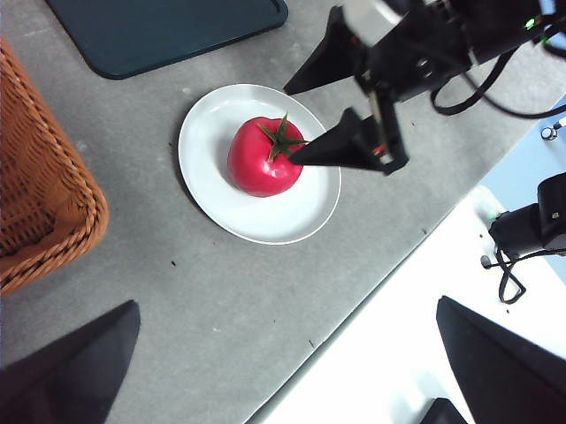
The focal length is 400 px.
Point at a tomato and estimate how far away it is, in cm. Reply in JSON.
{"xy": [263, 157], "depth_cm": 38.0}
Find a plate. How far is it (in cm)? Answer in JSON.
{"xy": [221, 199], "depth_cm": 41.3}
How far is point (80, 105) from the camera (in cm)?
38.4
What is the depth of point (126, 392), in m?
0.33
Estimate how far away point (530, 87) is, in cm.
75.4
